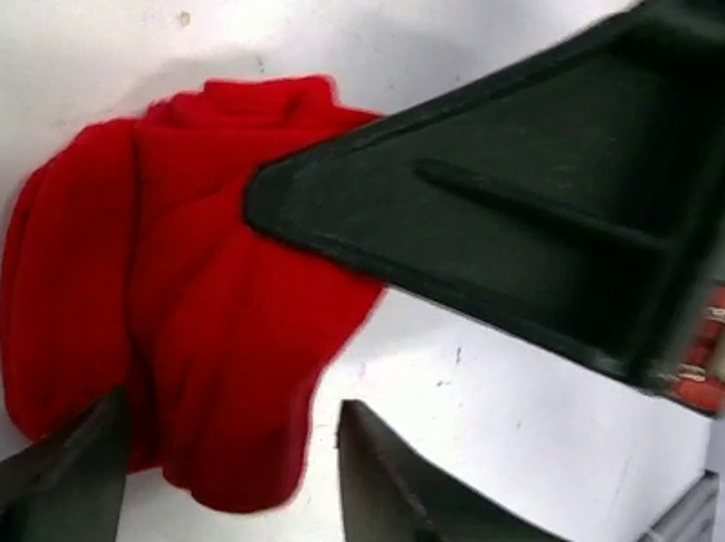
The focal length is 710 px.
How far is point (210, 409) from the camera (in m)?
0.14
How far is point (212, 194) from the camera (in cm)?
14.0
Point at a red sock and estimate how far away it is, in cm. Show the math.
Pixel: (141, 288)
Opposite edges: (20, 195), (357, 328)
Apparent span = sqrt((357 - 20)^2 + (328 - 195)^2) = 362 px
Real span: about 7.0 cm
Distance = focal length * real span / apparent span = 710 * 7.0 / 362 = 13.7 cm
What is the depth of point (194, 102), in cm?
14.9
